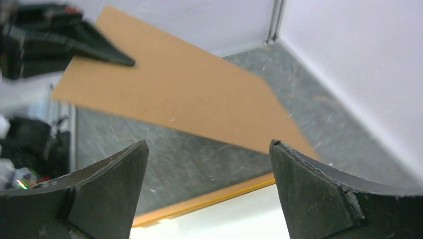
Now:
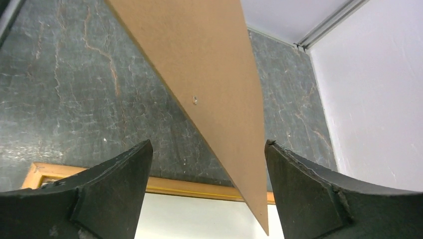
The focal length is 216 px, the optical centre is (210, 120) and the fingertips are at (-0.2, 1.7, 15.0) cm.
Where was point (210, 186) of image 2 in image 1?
[239, 184]
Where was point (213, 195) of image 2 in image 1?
[245, 190]
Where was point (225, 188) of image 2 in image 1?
[252, 180]
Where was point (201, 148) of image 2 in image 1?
[220, 162]
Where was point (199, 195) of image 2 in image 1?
[233, 195]
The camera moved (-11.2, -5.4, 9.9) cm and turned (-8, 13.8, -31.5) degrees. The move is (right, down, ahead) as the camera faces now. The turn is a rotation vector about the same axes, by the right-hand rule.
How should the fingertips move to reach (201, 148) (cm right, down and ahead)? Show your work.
In image 1: (220, 162)
Lens distortion: small
Corrected for the turn = (220, 162) rotated by (8, -13.8, 31.5) degrees = (154, 118)
Parallax in x = 154 - 201 = -47 px
Pixels from centre = 154 - 210 = -56 px
Depth = (focal length * move right - pixels from centre * move ahead) / parallax = (216 * (-11.2) - (-56) * 9.9) / (-47) = (-2419.2 - (-554.4)) / (-47) = -1864.8 / (-47) = 39.7 cm
Right of the camera = (x - centre x) * depth / focal length = (201 - 210) * 39.7 / 216 = -1.7 cm
Down from the camera = (y - centre y) * depth / focal length = (148 - 120) * 39.7 / 216 = 5.1 cm
From the fingertips = (right, down, depth) - fingertips = (-1.7, 5.1, 39.7) - (-0.2, 1.7, 15.0) = (-1.5, 3.4, 24.7) cm
Between the fingers? no
